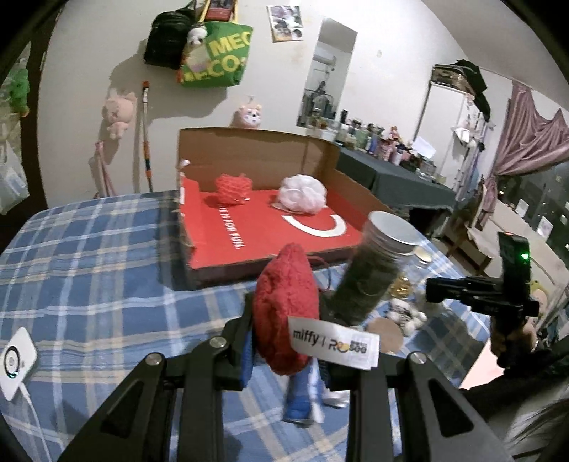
To end up at the white puff, does the red plush toy have to move farther from the camera or closer to it? Return JSON.
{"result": "farther"}
Does the white puff measure under 0.05 meters across? Return JSON.
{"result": false}
From the white puff, is the red plush toy down or up in the frame? Return JSON.
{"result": "down"}
